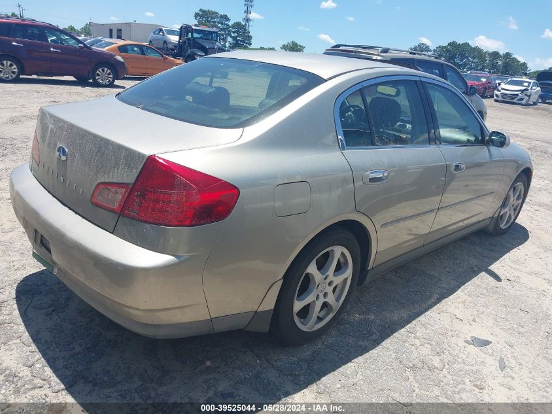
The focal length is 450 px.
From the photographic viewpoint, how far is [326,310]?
283cm

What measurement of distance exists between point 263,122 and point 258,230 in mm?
594

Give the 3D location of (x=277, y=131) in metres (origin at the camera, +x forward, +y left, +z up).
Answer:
(2.32, -0.01, 0.40)

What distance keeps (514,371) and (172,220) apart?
7.61 ft

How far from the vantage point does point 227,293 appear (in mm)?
2150

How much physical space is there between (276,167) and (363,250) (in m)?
1.06

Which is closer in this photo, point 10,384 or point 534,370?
point 10,384

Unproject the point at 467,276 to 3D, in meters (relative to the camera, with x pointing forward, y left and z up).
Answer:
(3.95, -1.70, -0.62)

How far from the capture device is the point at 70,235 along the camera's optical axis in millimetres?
2113

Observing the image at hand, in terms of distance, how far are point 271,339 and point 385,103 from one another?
1742mm

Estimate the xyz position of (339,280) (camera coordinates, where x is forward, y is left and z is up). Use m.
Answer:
(2.79, -0.40, -0.46)

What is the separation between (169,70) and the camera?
3.25 metres

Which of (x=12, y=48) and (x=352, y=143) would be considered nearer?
(x=352, y=143)

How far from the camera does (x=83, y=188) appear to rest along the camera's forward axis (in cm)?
217

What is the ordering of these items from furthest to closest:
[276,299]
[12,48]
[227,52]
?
[12,48] > [227,52] > [276,299]

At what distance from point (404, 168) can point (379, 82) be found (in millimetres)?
614

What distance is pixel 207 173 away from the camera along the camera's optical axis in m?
1.99

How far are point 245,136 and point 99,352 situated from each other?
4.68 feet

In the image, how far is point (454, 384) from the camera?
2.59 m

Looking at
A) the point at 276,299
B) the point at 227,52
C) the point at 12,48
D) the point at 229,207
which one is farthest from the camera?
the point at 12,48

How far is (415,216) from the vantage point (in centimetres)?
320

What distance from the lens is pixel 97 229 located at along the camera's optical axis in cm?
208

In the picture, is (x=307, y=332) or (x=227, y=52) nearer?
(x=307, y=332)
